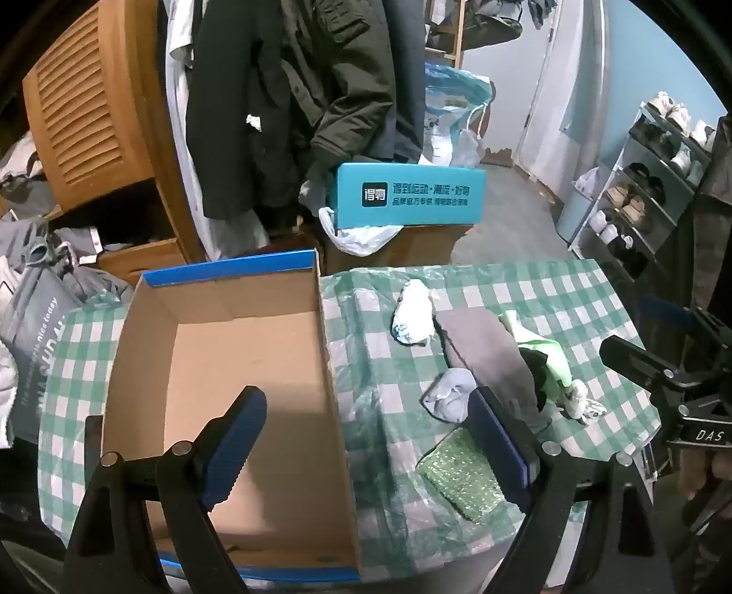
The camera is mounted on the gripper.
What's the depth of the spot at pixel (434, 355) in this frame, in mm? 366 mm
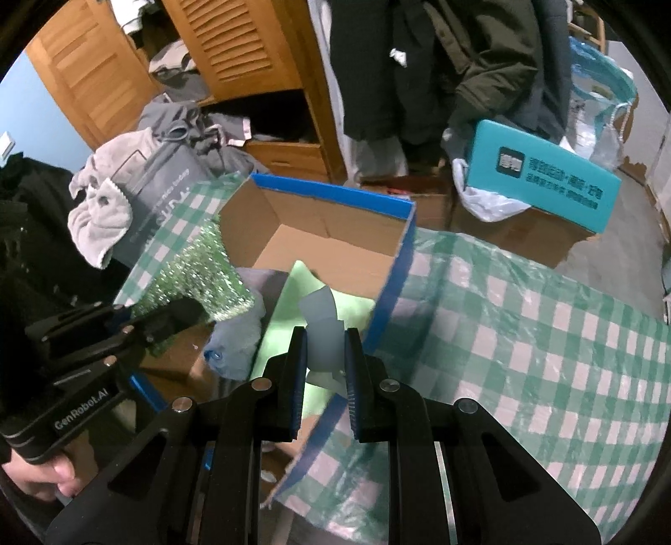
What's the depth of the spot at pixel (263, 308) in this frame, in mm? 264 mm
